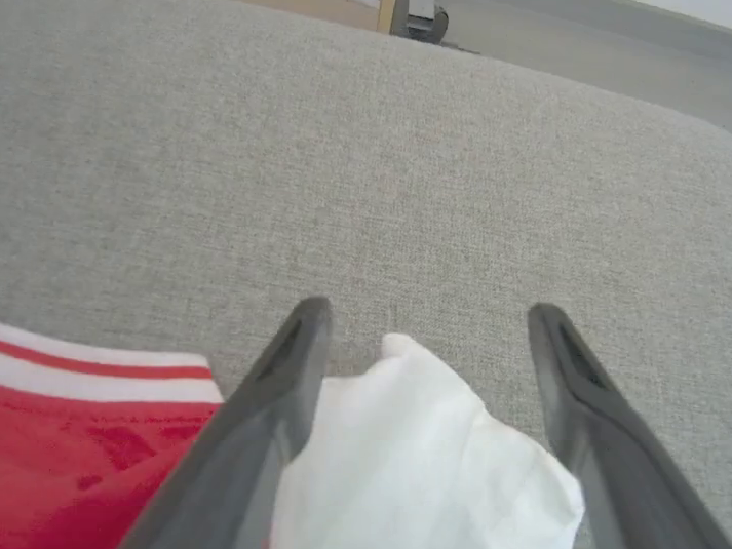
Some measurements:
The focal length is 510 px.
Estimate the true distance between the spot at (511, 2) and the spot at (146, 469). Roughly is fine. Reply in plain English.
Around 966 mm.

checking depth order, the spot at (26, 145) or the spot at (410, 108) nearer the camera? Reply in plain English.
Going with the spot at (26, 145).

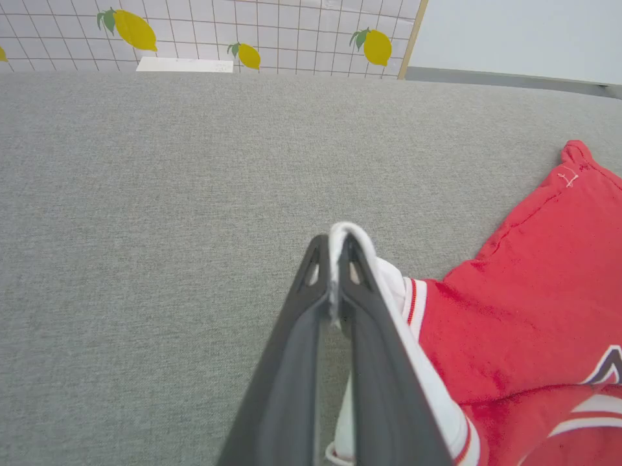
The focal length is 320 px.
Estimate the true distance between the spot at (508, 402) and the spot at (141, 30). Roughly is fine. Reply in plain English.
Around 936 mm.

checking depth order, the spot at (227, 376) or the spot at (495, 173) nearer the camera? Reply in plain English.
Going with the spot at (227, 376).

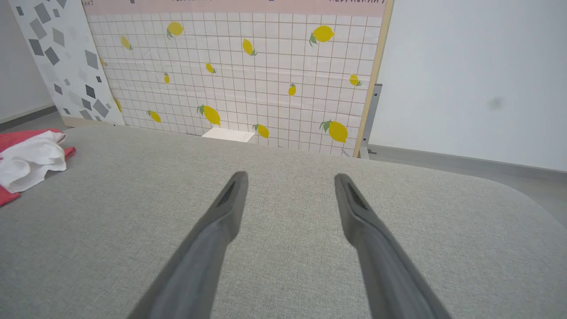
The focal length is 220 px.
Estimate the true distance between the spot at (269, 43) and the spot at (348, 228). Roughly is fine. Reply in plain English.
Around 851 mm.

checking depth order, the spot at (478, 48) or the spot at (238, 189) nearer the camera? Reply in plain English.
Going with the spot at (238, 189).

